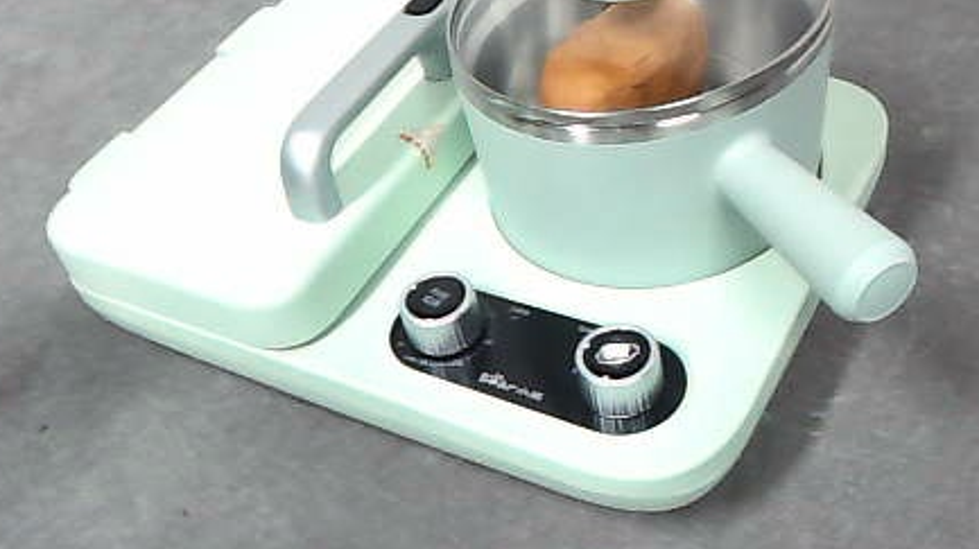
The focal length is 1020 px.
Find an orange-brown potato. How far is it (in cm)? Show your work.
Pixel: (640, 57)
Edge pixels: (542, 77), (707, 37)
Apparent size = sqrt((707 - 542)**2 + (77 - 37)**2) = 170 px
True size ~ 6.9 cm
Depth = focal length * true size / apparent size = 1020 * 6.9 / 170 = 41.4 cm
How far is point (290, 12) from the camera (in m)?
0.591
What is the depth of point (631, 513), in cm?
43.3
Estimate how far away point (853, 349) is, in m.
0.467
